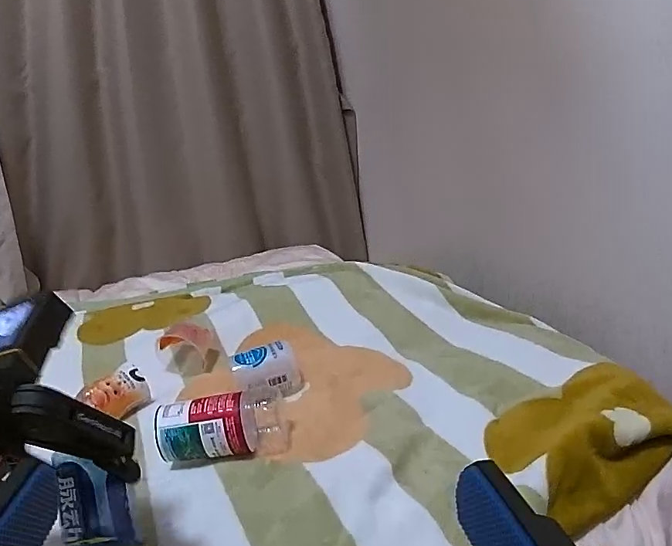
Q1. distance from pixel (220,180) to the striped blanket near (331,537) (millimetres)?
A1. 1105 mm

